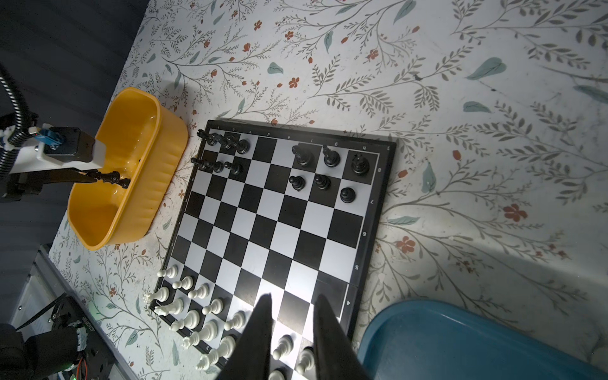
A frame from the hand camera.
The camera's distance to the spot at 521,130 comes out to 7.6 inches.
Of the spot at 140,259 and the spot at 286,354, the one with the larger depth is the spot at 140,259.
The spot at 299,250 is at a depth of 9.4 inches.
Relative to the camera, the spot at 358,14 sits at a depth of 11.2 inches.
The spot at 185,273 sits 11.8 inches from the camera.
The direct distance between the spot at 140,259 and the spot at 521,130 works out to 21.0 inches.
The real-world distance between the spot at 350,194 and the spot at 185,273 is approximately 9.8 inches.
Relative to the camera, the spot at 350,194 sits at a depth of 8.5 inches.
